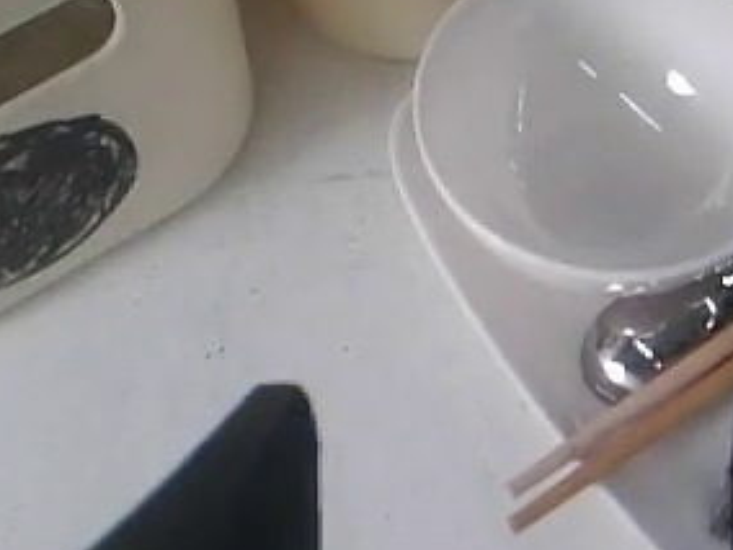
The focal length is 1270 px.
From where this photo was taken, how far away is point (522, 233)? About 386 mm
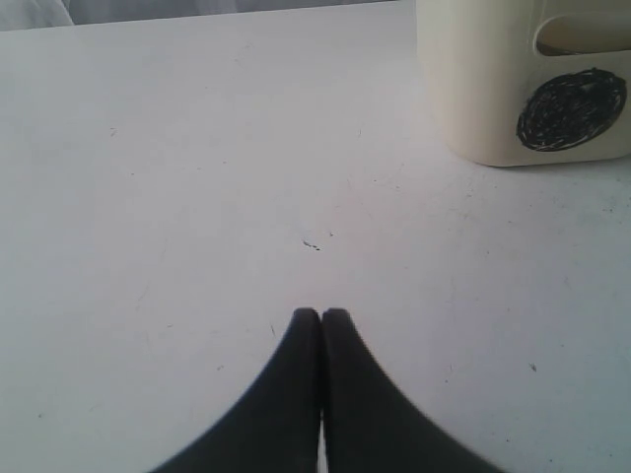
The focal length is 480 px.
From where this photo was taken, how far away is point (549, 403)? About 231 mm
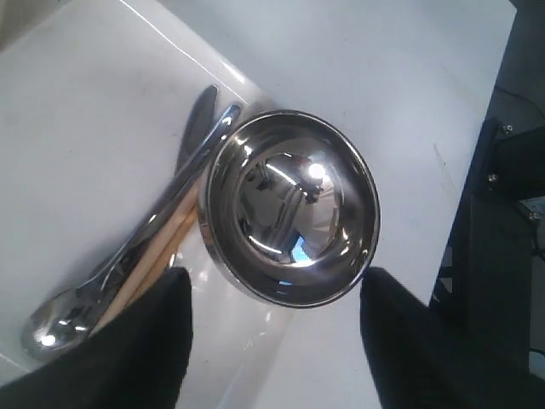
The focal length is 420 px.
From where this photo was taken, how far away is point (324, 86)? About 370 mm
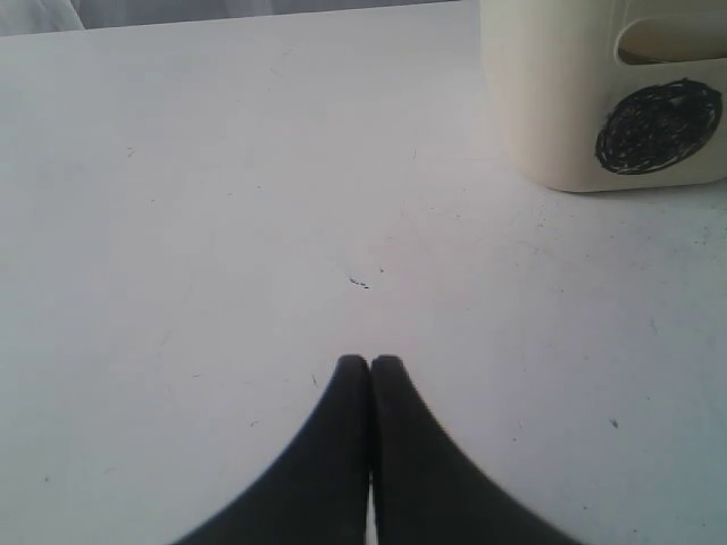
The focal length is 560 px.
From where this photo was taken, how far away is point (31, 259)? About 381 mm
